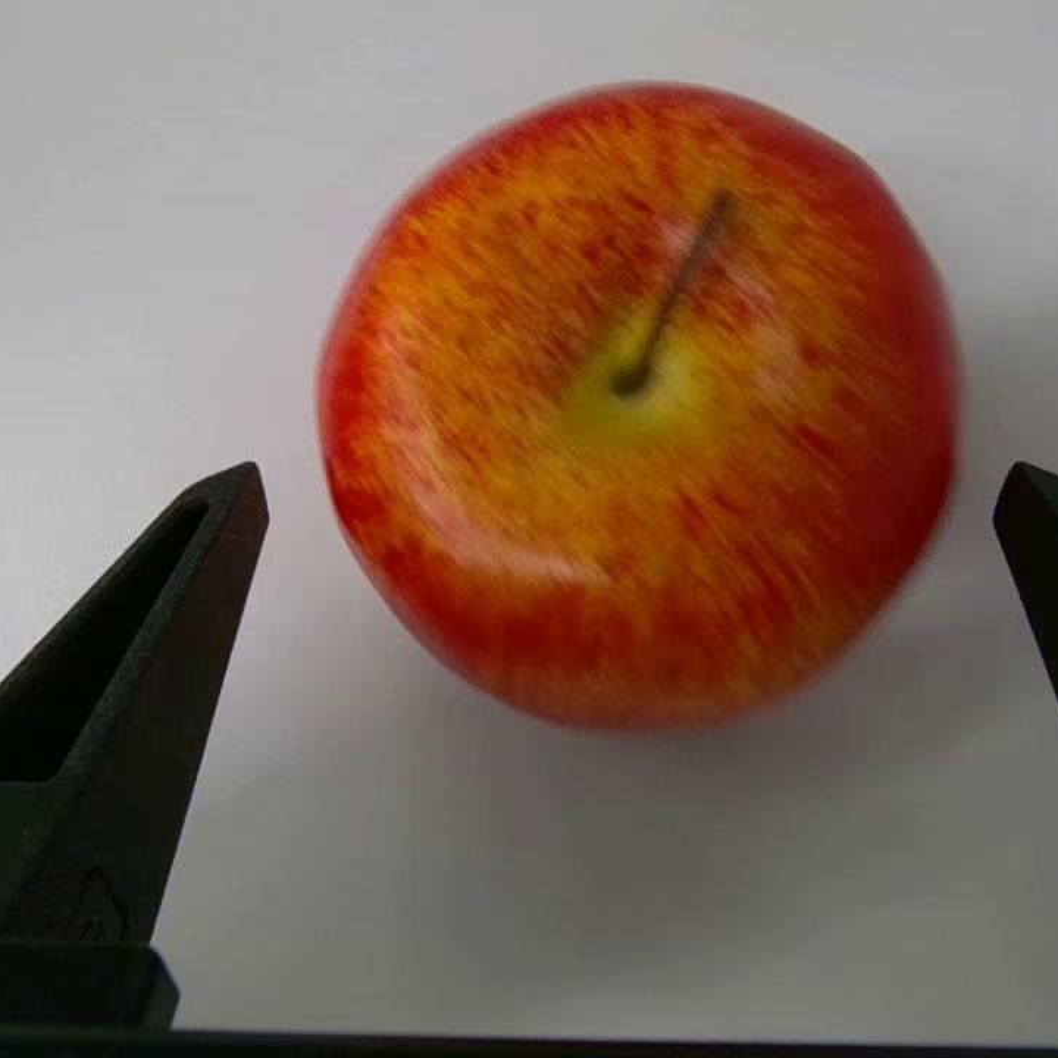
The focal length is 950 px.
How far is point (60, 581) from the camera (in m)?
0.166
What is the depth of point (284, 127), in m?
0.198
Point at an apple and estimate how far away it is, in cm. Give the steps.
Pixel: (638, 369)
Opposite edges: (637, 84), (637, 728)
Apparent size = 728 - 84 = 644 px
Actual size ~ 8.3 cm
Distance from the camera = focal length * actual size / apparent size = 950 * 8.3 / 644 = 12.2 cm
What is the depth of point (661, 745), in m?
0.165
